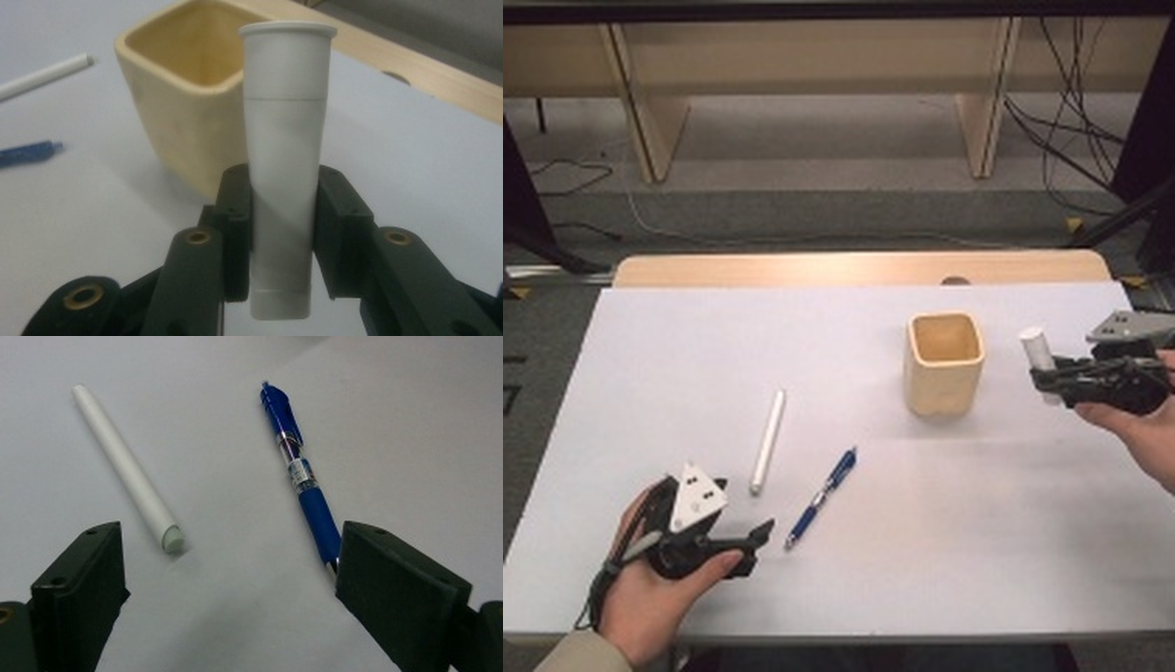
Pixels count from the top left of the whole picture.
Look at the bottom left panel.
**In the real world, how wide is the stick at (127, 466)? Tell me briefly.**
About 1.4 cm.

